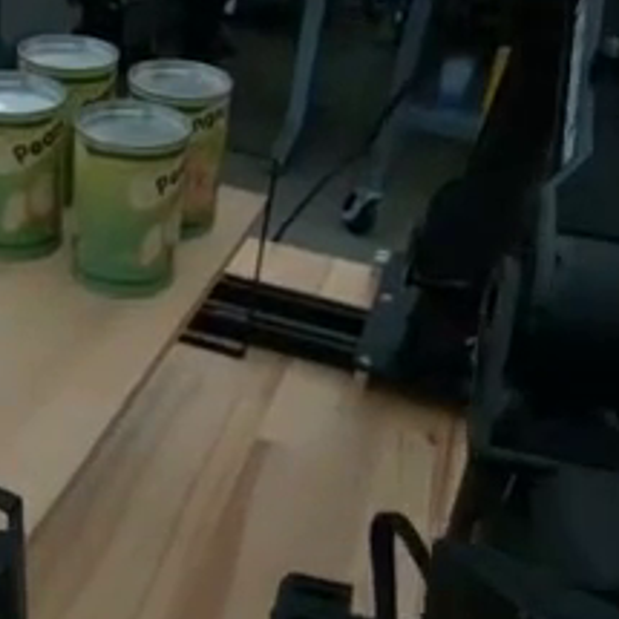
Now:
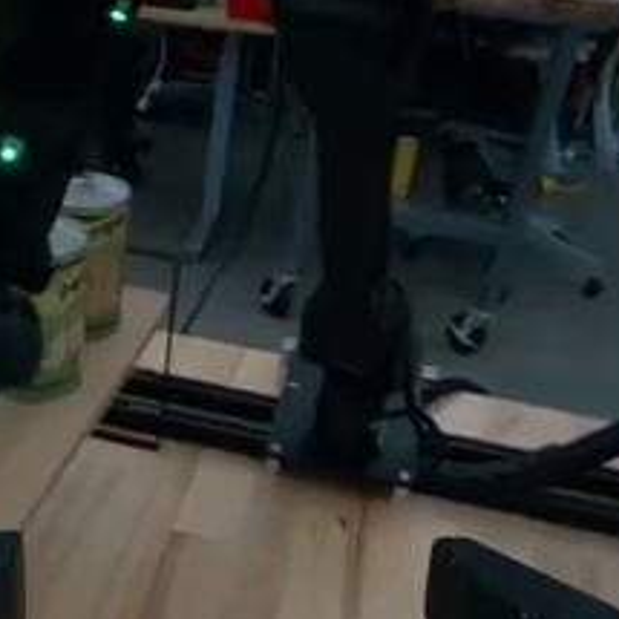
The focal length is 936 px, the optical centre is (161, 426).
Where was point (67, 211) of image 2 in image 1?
[167, 101]
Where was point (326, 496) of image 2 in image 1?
[415, 413]
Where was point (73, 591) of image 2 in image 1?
[155, 493]
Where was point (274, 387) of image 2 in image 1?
[365, 299]
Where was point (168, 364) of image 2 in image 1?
[258, 271]
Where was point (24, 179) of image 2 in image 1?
moved
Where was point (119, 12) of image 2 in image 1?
moved
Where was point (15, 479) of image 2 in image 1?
[108, 374]
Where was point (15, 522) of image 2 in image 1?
[108, 417]
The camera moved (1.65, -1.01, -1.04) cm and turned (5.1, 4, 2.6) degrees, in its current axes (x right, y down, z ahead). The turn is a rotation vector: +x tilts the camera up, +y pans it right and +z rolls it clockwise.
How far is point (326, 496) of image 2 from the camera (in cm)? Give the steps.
Match in image 1: (415, 413)
Lens distortion: small
With the camera's turn undone = (415, 413) rotated by (-5.1, -4, -2.6) degrees = (348, 486)
Shift in x = 348 - 326 = 22 px
Pixels from centre = 348 - 161 = 187 px
Depth = (focal length × move right - pixels from centre × move ahead) / shift = (936 × 1.65 - 187 × (-1.04)) / 22 = (1544.4 - (-194.48)) / 22 = 1738.88 / 22 = 79.0 cm
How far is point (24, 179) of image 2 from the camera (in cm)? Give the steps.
Match in image 1: it moved, so can't triangulate
Estimated depth ≈ 34.9 cm
